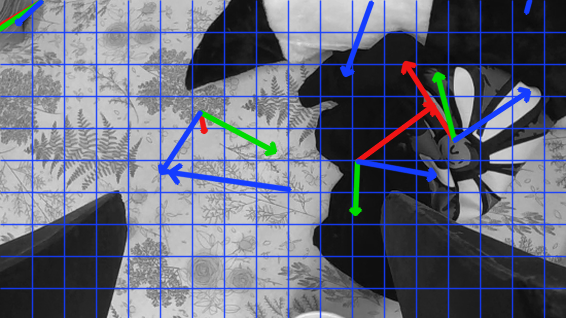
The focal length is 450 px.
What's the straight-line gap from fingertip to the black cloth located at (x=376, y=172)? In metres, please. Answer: 0.313 m
